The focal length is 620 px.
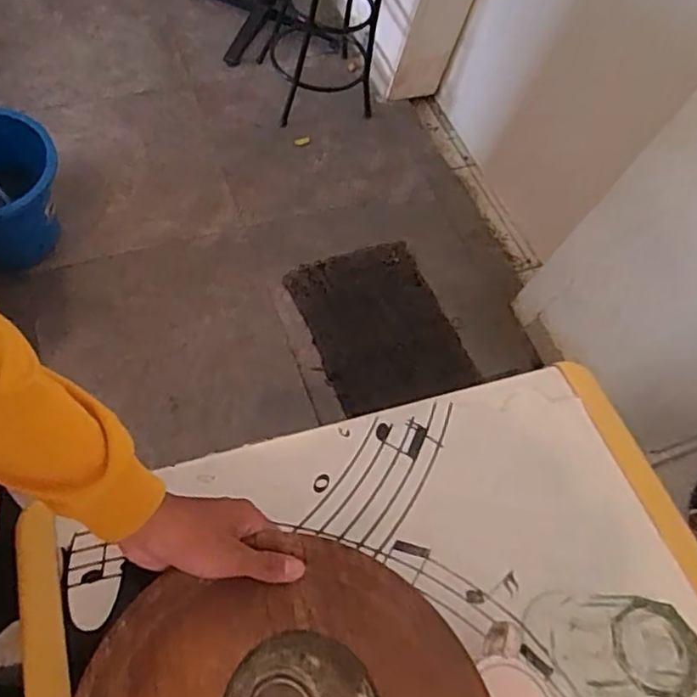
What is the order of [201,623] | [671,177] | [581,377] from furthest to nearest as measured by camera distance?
[671,177]
[581,377]
[201,623]

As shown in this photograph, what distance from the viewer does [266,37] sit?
1.94 m

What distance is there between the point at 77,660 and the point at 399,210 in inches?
59.65

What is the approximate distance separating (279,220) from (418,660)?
4.700 feet

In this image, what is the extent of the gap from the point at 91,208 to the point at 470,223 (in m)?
1.09

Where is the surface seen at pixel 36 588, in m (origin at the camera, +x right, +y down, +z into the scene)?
(-0.282, 0.211, 0.558)

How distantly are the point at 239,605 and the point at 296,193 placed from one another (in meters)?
1.47

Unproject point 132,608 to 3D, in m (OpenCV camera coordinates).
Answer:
(-0.164, 0.188, 0.474)

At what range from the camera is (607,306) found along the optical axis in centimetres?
149.7

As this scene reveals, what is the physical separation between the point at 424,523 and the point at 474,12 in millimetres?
1602

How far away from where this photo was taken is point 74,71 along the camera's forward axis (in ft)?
6.00

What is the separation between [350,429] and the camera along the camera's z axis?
2.219 feet

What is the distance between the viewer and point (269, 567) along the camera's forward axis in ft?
1.61

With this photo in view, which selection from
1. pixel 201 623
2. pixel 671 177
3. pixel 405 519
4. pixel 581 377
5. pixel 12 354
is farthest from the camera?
pixel 671 177

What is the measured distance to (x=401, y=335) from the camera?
1.64m

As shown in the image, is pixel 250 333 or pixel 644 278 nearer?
pixel 644 278

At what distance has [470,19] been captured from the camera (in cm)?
171.8

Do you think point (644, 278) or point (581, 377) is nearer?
point (581, 377)

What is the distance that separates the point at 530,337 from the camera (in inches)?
66.16

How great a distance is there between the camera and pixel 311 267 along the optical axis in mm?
1699

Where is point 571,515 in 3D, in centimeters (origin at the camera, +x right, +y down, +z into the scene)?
(20.6, 15.2, 67.3)

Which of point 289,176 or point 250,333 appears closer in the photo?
point 250,333

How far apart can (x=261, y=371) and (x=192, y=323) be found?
219 mm
